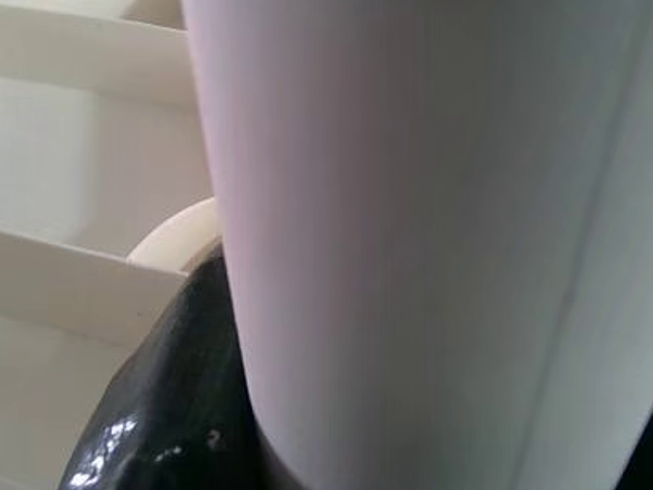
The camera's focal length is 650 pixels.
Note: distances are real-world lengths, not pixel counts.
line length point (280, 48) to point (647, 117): 3 centimeters
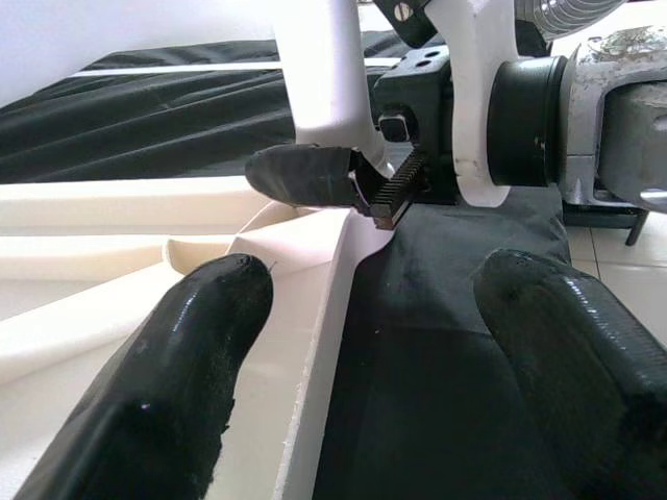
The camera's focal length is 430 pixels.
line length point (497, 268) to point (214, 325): 6 centimeters
